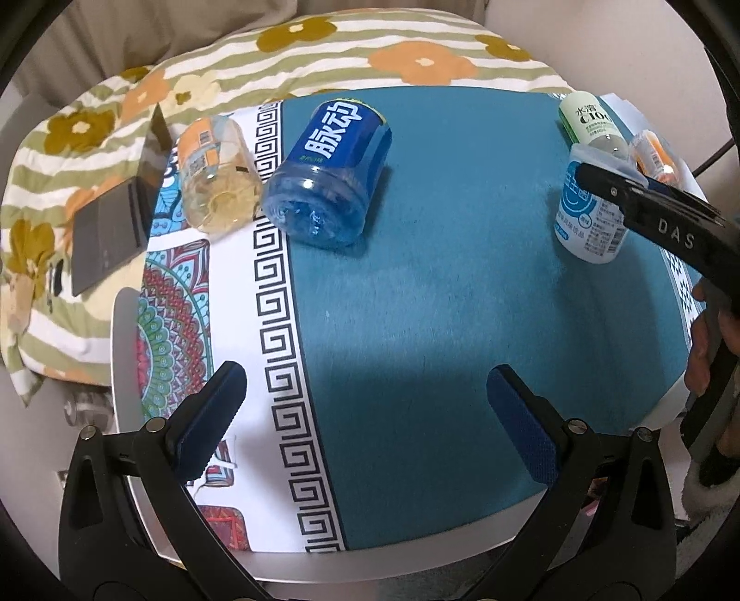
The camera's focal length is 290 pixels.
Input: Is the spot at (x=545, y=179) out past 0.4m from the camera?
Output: no
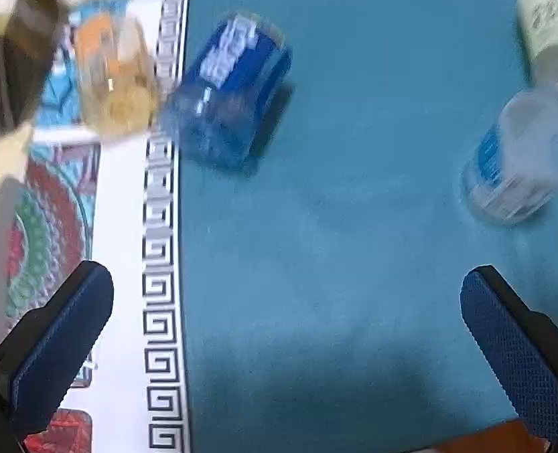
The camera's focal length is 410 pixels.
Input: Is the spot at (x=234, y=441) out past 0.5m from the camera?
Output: no
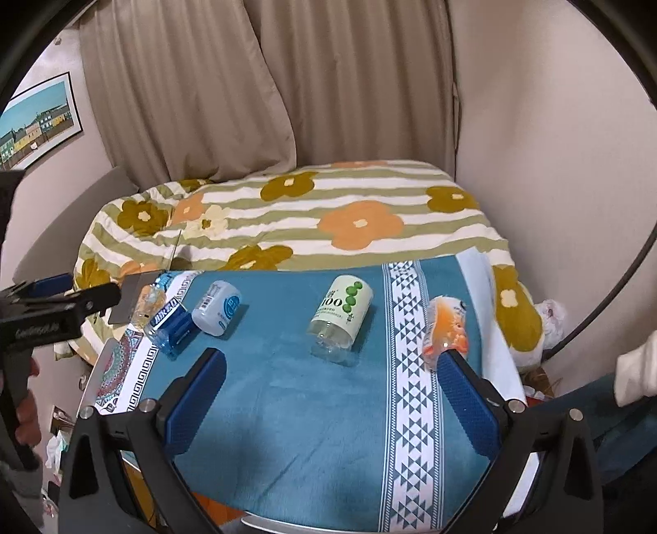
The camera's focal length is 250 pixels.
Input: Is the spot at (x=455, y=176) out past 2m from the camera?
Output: no
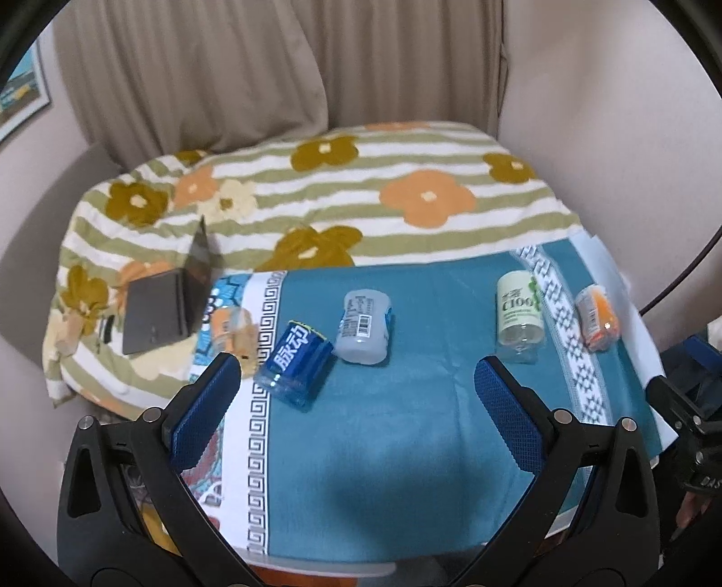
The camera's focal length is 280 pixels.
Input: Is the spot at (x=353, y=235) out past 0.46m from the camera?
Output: yes
